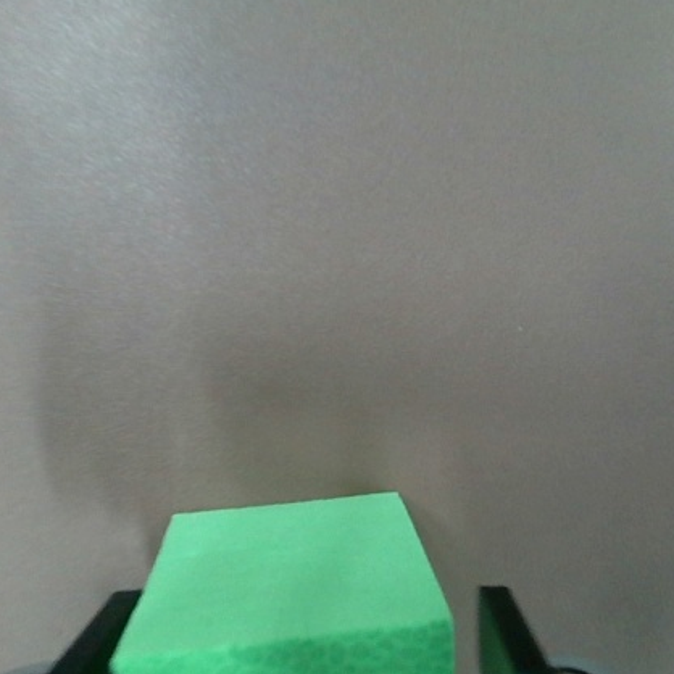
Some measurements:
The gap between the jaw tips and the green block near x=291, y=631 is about 6.2 centimeters.
